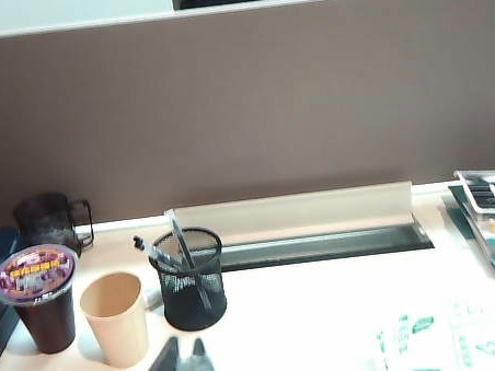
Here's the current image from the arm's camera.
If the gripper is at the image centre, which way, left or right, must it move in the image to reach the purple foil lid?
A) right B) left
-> B
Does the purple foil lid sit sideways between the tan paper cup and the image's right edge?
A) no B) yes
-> A
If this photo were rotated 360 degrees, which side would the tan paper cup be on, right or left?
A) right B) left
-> B
